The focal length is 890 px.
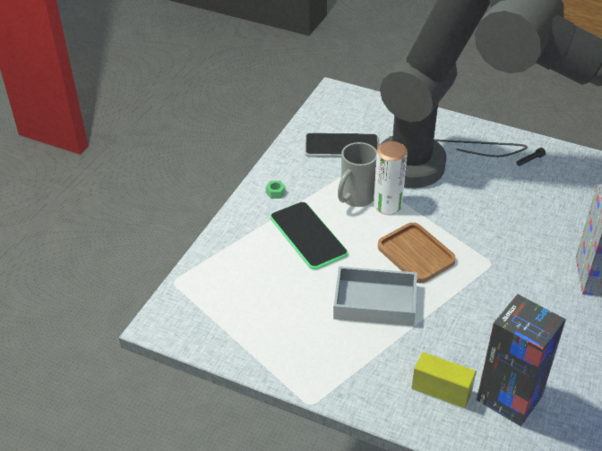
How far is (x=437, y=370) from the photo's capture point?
1.314 metres

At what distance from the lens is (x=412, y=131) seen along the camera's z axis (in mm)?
1627

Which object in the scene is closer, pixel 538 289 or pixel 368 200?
pixel 538 289

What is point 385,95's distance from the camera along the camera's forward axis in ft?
5.192

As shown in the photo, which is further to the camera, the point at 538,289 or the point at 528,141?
the point at 528,141

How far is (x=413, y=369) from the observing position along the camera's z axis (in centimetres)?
138.2

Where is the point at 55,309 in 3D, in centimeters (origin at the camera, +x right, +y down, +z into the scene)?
(-71.1, 24.3, 262.8)

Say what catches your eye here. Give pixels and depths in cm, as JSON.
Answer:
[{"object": "box", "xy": [520, 359], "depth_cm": 121.9}, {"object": "bolt", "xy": [531, 157], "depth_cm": 173.4}, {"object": "tray", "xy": [375, 295], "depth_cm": 148.8}, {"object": "can", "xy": [390, 177], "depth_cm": 157.0}]

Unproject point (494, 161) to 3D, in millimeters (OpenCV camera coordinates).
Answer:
(381, -126, 1745)

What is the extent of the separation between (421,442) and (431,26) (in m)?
0.672

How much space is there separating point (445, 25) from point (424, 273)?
416mm

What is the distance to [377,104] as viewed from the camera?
6.179 feet

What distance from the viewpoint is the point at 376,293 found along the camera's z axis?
1492 mm

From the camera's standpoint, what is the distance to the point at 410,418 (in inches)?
51.84

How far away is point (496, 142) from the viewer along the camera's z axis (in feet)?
5.841

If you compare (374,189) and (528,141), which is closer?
(374,189)

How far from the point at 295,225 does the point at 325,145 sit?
0.776 ft

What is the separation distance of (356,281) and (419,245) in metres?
0.143
